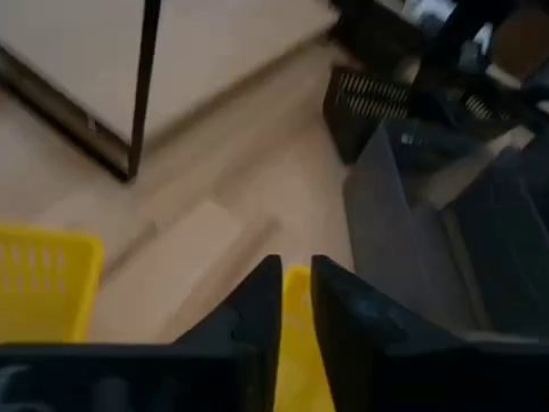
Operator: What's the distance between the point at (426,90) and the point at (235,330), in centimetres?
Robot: approx 49.1 cm
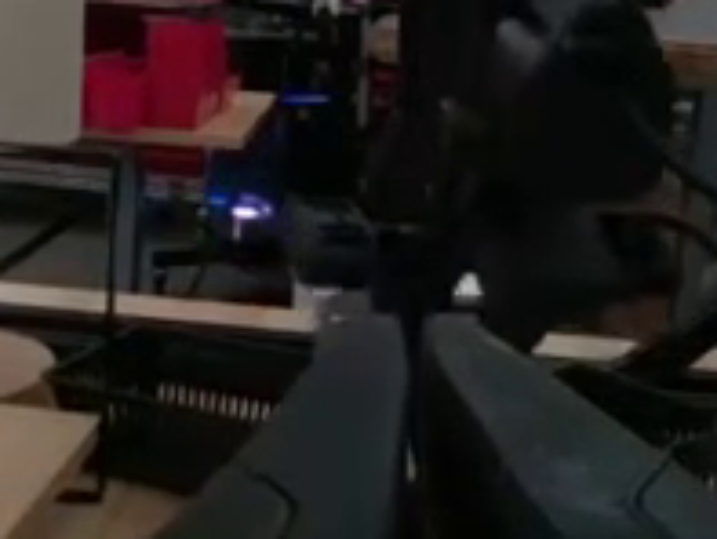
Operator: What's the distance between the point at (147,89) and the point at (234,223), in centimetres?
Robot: approx 103.5 cm
